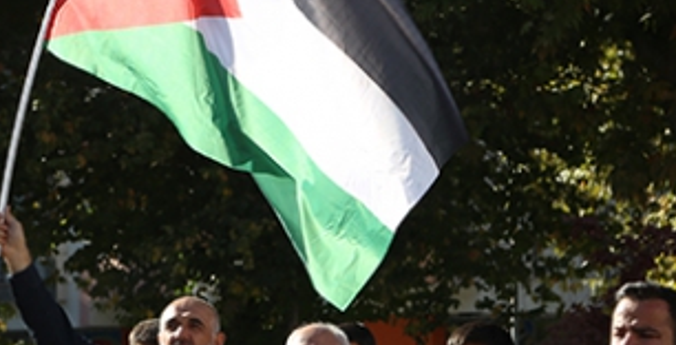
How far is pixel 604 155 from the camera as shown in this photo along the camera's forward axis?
3877 cm

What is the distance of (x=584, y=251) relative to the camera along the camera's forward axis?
4227 centimetres

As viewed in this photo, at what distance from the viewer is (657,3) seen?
1353 inches

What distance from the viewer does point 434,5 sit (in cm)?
3428

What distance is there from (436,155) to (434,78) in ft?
1.28

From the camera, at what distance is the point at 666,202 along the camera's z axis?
60355mm

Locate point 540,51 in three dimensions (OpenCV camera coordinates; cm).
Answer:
(172, -102, 3409)

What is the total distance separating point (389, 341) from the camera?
77.1 metres

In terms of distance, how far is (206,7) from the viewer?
1544cm

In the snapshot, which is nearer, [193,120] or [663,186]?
[193,120]

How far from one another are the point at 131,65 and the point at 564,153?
24004 mm

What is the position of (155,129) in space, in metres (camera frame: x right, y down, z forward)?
(-1.67, -0.39, 36.60)

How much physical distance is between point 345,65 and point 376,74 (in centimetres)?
17

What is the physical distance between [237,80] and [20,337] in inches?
1374

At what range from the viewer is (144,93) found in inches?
606

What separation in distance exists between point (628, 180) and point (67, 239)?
5383mm

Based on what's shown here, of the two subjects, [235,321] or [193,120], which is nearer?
[193,120]

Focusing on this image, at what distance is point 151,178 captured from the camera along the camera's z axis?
37678 mm

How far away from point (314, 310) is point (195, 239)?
164 cm

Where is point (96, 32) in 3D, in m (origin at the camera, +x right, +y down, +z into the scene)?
(-0.93, -0.54, 15.45)

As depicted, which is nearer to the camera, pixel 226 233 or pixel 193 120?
pixel 193 120
